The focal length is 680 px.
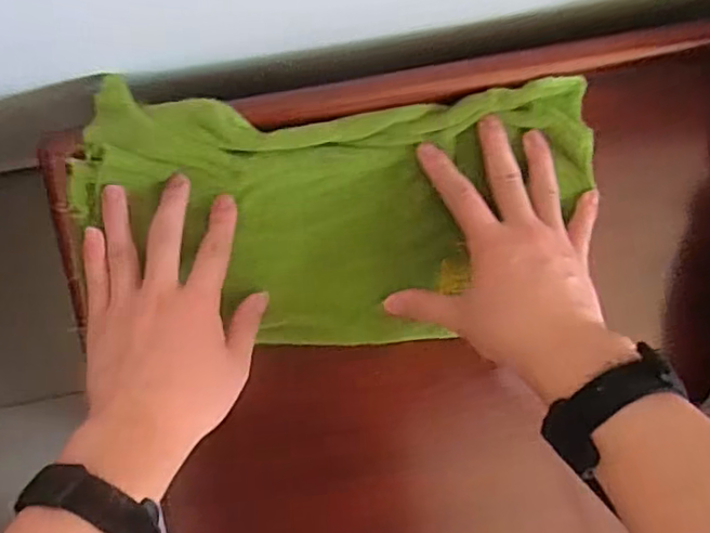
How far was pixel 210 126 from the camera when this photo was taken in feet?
1.327

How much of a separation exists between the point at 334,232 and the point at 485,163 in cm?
10.7

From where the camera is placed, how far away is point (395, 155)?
441 millimetres

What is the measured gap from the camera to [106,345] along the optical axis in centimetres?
37.8

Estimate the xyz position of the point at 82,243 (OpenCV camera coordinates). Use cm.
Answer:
(-16.5, -1.4, 40.4)

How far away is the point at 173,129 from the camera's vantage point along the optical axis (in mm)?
400

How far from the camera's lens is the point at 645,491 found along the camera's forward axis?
300 millimetres

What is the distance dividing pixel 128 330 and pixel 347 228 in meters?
0.153

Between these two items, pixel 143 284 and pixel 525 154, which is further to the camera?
pixel 525 154

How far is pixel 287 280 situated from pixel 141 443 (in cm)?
14.6

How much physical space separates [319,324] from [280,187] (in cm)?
9.3

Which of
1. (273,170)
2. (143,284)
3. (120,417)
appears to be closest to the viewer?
(120,417)

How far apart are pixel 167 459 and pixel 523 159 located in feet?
0.942

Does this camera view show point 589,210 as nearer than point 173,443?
No

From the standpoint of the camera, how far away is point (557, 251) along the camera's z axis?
0.405 metres

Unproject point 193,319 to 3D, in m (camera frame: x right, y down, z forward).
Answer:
(-0.093, 0.030, 0.387)

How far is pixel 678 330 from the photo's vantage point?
20.58 inches

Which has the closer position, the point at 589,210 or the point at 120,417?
the point at 120,417

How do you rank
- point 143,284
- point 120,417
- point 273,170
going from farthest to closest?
point 273,170 → point 143,284 → point 120,417

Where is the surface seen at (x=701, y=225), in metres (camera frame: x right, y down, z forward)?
(0.255, -0.030, 0.510)

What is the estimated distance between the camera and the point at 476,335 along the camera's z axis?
1.357ft

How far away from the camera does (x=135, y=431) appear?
0.340 metres

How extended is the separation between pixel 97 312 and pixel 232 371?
0.281ft
